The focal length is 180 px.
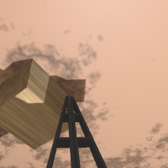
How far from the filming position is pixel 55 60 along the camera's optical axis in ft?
0.597

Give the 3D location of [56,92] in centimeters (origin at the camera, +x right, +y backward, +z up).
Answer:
(-2.8, -17.9, -0.9)

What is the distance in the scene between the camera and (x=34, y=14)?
155 mm

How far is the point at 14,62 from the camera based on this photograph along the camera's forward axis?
0.176 m

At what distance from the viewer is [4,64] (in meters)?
0.175

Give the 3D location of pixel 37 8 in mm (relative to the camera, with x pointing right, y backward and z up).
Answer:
(-40, -153, 66)

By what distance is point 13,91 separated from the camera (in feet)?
0.473

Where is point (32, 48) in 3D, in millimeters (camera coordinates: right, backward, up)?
(-51, -171, 35)

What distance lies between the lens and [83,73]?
19.6 cm

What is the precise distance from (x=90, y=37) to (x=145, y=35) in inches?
2.12

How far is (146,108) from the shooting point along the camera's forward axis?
238 mm

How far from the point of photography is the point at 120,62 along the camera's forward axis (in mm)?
196

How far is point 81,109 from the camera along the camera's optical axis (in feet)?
0.734
